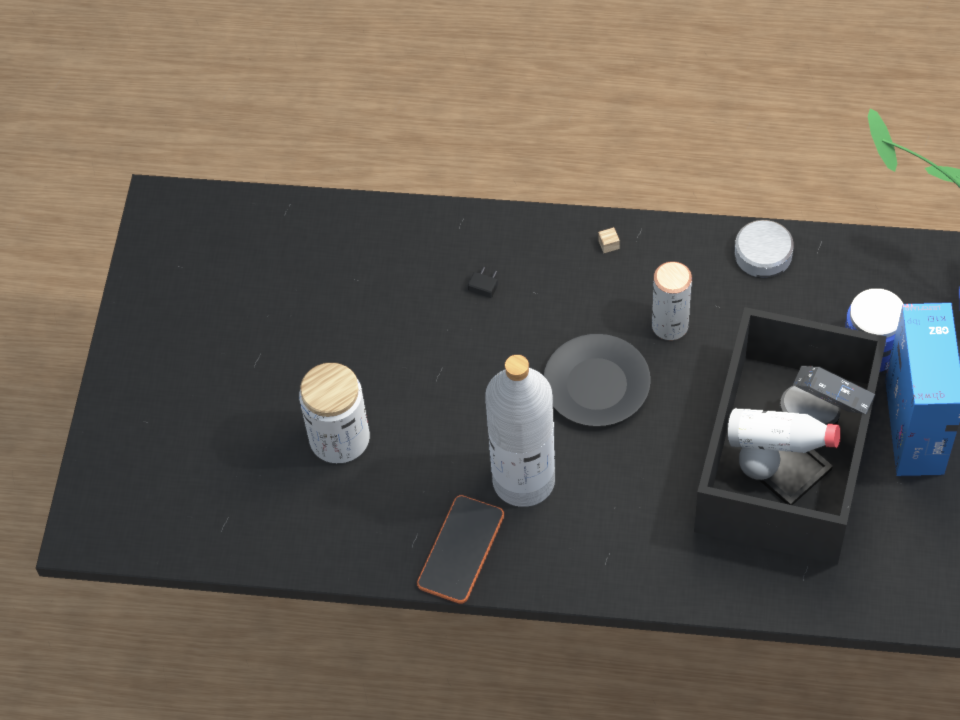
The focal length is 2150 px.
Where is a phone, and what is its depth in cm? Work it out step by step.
Location: (460, 549)
Endpoints: (437, 538), (484, 559)
Span in pixels = sqrt((484 - 437)**2 + (559 - 538)**2) = 51 px
Actual span ~ 7.3 cm
Distance from the camera = focal length * actual span / span in pixels = 2150 * 7.3 / 51 = 307.7 cm
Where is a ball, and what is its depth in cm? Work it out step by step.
Location: (759, 462)
Endpoints: (740, 464), (779, 464)
Span in pixels = 779 - 740 = 39 px
Actual span ~ 5.3 cm
Distance from the camera = focal length * actual span / span in pixels = 2150 * 5.3 / 39 = 292.2 cm
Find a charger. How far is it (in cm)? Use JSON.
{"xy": [483, 283], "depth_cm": 316.7}
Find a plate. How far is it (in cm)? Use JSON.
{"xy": [597, 379], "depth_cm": 309.0}
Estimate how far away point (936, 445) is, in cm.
291.6
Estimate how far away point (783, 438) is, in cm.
289.2
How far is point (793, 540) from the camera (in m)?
2.90
